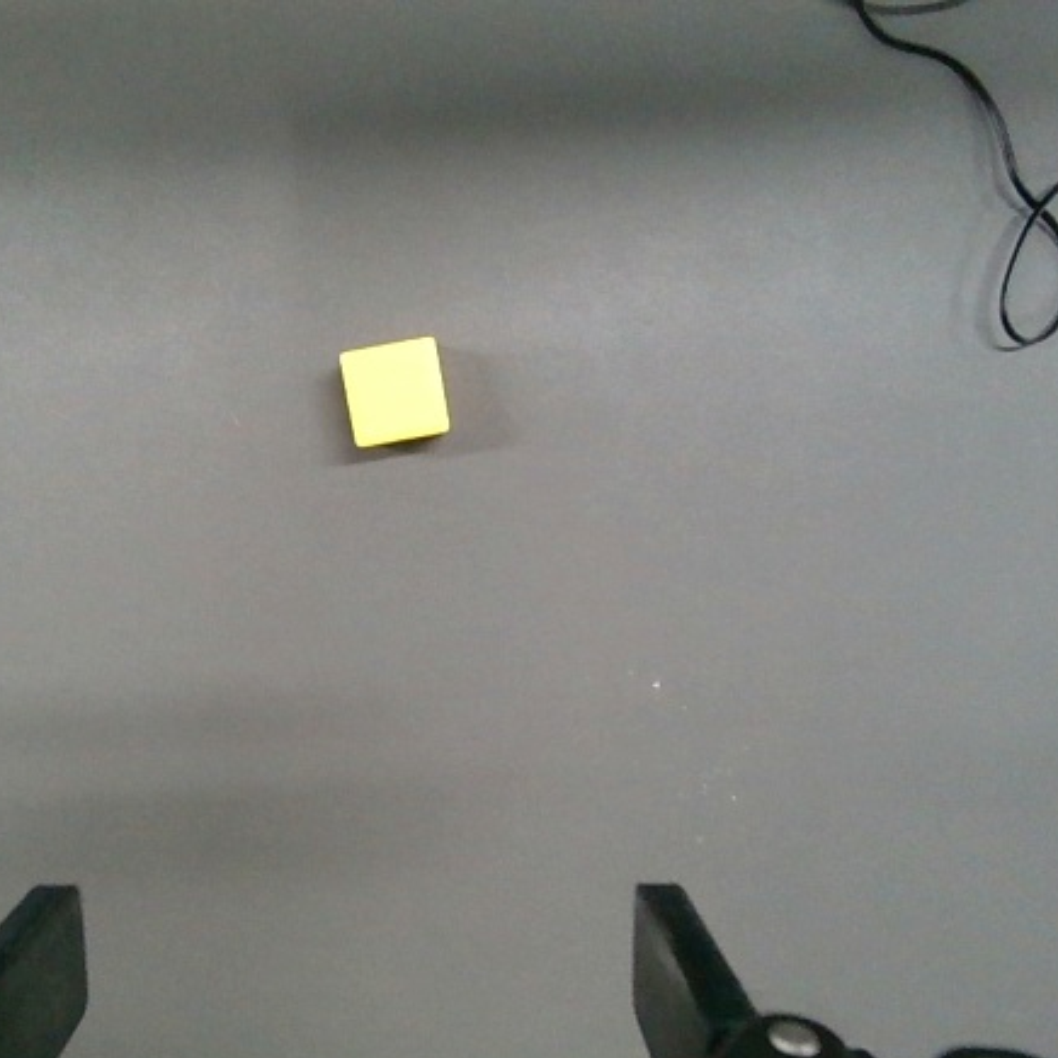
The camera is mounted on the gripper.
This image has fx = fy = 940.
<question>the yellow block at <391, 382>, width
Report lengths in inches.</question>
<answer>The true width of the yellow block at <391, 382> is 2 inches.</answer>
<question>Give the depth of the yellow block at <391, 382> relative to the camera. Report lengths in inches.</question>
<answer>The yellow block at <391, 382> sits 19 inches from the camera.</answer>
